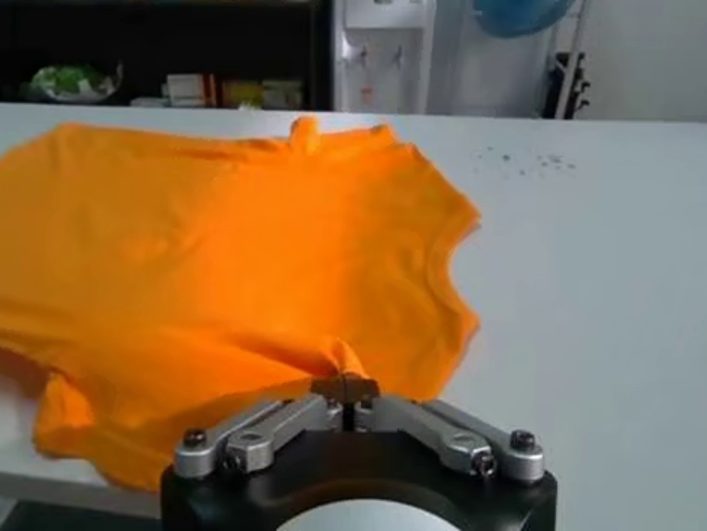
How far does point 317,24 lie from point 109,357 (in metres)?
1.628

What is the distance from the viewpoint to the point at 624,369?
308 millimetres

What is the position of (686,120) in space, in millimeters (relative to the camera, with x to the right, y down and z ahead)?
(1264, -553, 1968)

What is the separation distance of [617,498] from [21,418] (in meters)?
0.307

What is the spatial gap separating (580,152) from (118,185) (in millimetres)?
523

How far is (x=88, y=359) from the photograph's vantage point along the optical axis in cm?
27.1

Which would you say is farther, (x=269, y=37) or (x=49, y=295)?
(x=269, y=37)

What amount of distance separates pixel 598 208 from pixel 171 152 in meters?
0.453

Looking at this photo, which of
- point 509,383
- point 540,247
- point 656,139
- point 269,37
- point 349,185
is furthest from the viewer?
point 269,37

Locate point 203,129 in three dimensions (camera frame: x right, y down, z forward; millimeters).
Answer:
(-206, -185, 659)

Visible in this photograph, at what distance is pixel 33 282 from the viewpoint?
347 millimetres

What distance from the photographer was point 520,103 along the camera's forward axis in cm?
196.0

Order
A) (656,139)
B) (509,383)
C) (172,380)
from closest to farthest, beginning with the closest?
1. (172,380)
2. (509,383)
3. (656,139)

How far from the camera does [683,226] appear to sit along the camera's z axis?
46.0 cm

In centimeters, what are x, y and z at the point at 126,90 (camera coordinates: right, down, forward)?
(-94.0, -72.2, 196.9)

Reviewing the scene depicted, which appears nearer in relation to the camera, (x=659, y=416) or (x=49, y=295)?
(x=659, y=416)

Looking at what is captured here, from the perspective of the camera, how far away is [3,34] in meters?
1.885

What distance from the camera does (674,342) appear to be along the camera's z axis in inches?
12.99

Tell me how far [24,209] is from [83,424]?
0.290m

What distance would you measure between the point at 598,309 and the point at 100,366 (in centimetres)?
32.6

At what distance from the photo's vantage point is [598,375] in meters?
0.303

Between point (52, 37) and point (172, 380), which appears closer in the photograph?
point (172, 380)

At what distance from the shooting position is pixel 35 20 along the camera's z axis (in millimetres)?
1849
